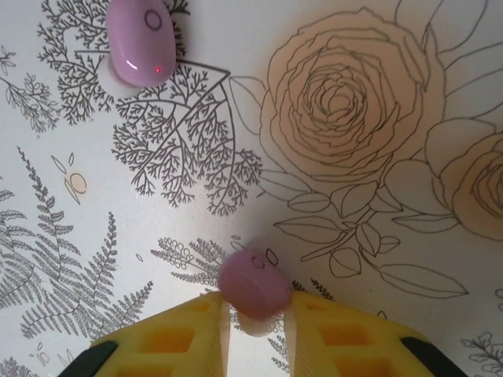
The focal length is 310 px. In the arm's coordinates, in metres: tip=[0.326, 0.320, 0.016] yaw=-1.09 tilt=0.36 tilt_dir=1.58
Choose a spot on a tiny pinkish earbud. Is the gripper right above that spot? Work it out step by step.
Tiny pinkish earbud: pixel (250, 283)
Going straight down, the gripper lands at: (257, 305)
Offset right in the image ≈ 0.000 m
Offset up in the image ≈ 0.013 m
Image right, in the arm's axes = (cos(yaw), sin(yaw)) = (cos(-1.09), sin(-1.09)) = (0.462, -0.887)
Image up, in the arm's axes = (-sin(yaw), cos(yaw)) = (0.887, 0.462)
Move = offset right * image right + offset up * image up = 0.000 * (0.462, -0.887) + 0.013 * (0.887, 0.462) = (0.012, 0.006) m
Goal = tip + move = (0.326, 0.320) + (0.012, 0.006) = (0.338, 0.326) m
Length of the move = sqrt(0.012^2 + 0.006^2) = 0.013 m
Lined up (within 0.02 m)? 0.013 < 0.02, so yes
